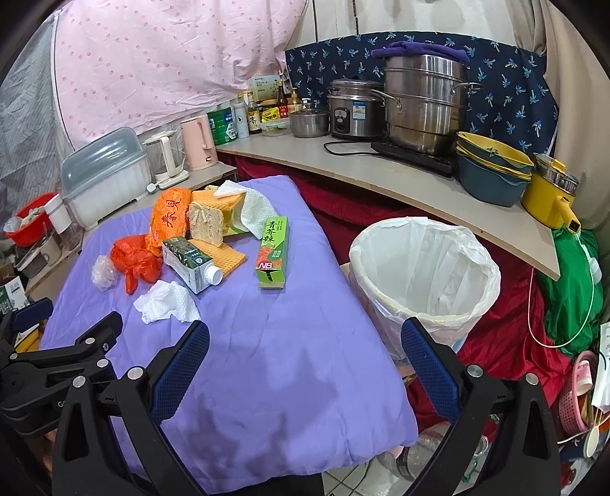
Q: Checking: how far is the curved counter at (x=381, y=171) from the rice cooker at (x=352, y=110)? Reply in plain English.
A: The distance from the curved counter at (x=381, y=171) to the rice cooker at (x=352, y=110) is 368 millimeters.
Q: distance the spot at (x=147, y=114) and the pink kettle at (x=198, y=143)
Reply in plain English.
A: The pink kettle at (x=198, y=143) lies at a distance from the spot at (x=147, y=114) of about 326 millimeters.
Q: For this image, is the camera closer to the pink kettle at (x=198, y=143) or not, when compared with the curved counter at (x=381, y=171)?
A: No.
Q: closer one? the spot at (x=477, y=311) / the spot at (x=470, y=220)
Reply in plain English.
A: For the spot at (x=477, y=311) versus the spot at (x=470, y=220), closer to the camera is the spot at (x=477, y=311).
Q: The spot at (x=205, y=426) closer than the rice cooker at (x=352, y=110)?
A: Yes.
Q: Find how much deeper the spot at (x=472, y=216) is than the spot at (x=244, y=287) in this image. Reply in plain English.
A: The spot at (x=472, y=216) is more remote from the camera than the spot at (x=244, y=287) by 56 millimeters.
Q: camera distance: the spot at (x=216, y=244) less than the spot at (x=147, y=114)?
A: Yes.
